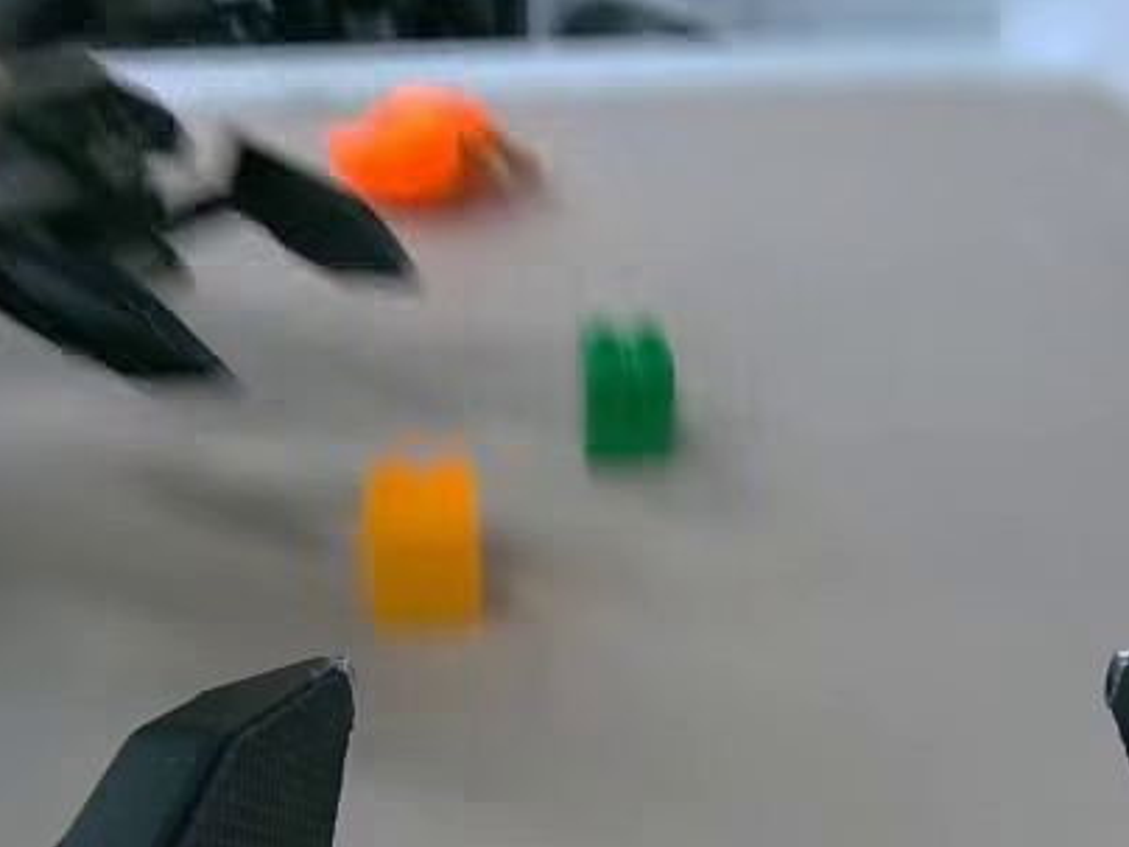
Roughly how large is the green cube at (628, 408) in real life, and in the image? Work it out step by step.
Actual span: about 4.0 cm
Edges: (628, 334), (628, 457)
Span in the image = 457 - 334 = 123 px
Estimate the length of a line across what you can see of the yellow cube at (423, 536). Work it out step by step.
Actual span: about 3.0 cm
Edges: (361, 536), (479, 536)
Span in the image = 479 - 361 = 118 px
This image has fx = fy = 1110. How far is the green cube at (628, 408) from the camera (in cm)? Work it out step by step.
Depth = focal length * actual span / span in the image = 1110 * 4.0 / 123 = 36.1 cm
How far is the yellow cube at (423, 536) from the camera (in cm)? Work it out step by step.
Depth = focal length * actual span / span in the image = 1110 * 3.0 / 118 = 28.2 cm
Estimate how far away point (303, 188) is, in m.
0.35
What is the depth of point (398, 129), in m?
0.55
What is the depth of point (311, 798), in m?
0.09
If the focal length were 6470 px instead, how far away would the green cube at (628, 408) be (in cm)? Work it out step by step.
Depth = focal length * actual span / span in the image = 6470 * 4.0 / 123 = 210.4 cm
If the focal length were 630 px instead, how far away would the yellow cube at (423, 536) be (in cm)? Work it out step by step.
Depth = focal length * actual span / span in the image = 630 * 3.0 / 118 = 16.0 cm
